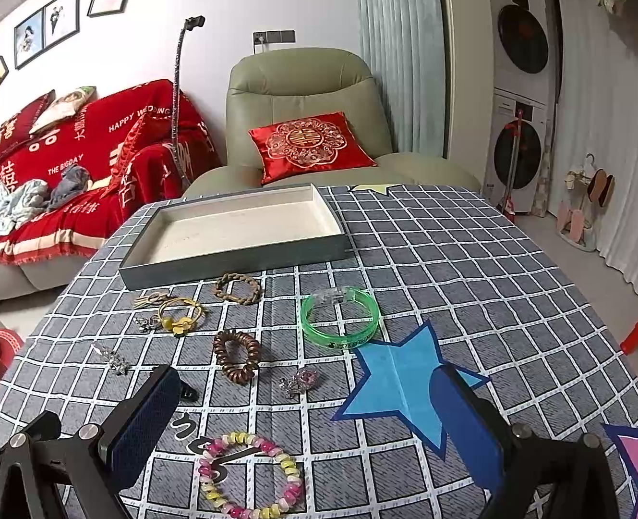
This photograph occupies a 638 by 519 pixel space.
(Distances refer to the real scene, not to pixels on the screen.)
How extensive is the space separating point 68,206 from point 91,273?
1.02 meters

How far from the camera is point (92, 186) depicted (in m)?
1.23

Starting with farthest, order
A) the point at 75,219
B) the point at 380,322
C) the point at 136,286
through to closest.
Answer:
the point at 75,219
the point at 136,286
the point at 380,322

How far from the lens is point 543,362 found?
0.21 m

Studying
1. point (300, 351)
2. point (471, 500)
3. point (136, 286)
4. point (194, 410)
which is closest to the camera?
point (471, 500)

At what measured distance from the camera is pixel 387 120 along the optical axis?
138.4 centimetres

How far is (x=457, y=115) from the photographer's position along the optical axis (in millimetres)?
1124

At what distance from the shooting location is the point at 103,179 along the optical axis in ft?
4.20

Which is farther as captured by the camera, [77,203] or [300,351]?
[77,203]

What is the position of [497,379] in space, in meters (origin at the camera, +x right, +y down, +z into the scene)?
(0.157, 0.099, 0.206)

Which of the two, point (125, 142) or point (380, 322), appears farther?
point (125, 142)

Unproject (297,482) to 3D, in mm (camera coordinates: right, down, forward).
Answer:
(-12, 139, 147)

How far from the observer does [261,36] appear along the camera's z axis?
141.9 centimetres

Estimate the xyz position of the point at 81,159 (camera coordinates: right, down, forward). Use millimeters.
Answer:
(-1369, -629, 1245)

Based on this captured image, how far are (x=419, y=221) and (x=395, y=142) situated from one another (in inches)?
43.91

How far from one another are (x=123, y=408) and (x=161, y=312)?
0.25 m

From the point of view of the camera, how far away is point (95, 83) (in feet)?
4.20

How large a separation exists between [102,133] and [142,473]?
1.80 metres

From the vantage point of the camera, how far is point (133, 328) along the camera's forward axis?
270 mm

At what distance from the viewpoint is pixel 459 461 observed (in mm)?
152

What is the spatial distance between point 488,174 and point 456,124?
0.65m

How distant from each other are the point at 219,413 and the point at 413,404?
14.9 centimetres
